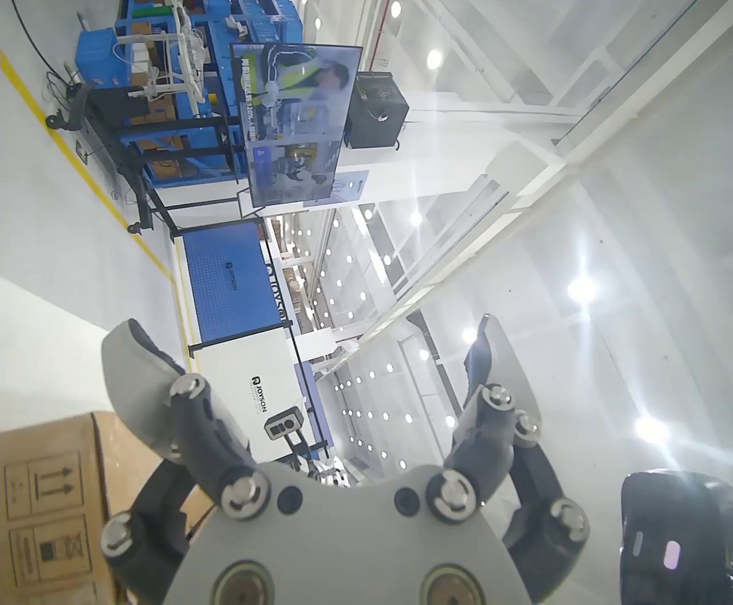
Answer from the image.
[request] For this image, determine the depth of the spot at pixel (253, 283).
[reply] I'd estimate 130.5 in.
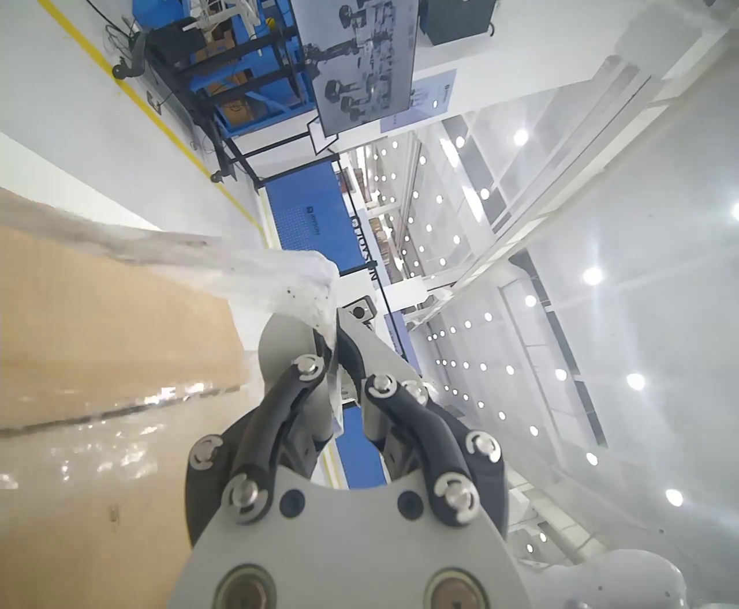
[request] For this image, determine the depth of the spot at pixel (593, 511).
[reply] I'd estimate 175.3 in.
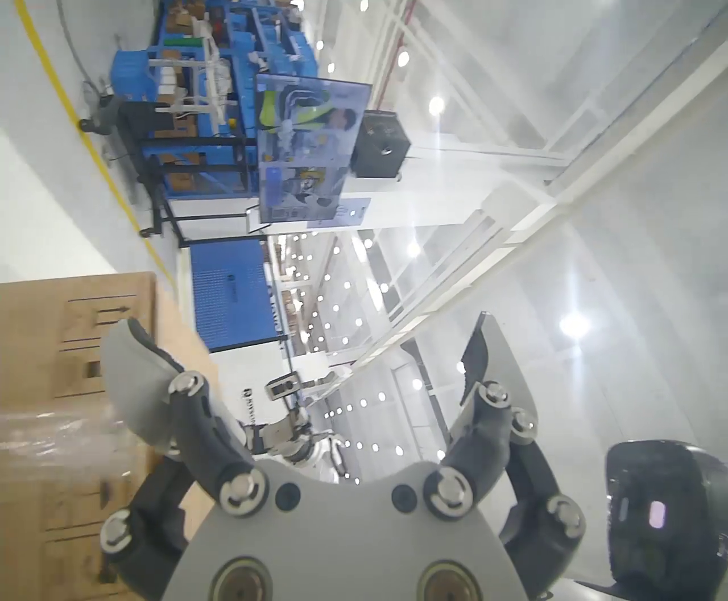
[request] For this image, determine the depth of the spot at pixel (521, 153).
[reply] I'd estimate 155.3 in.
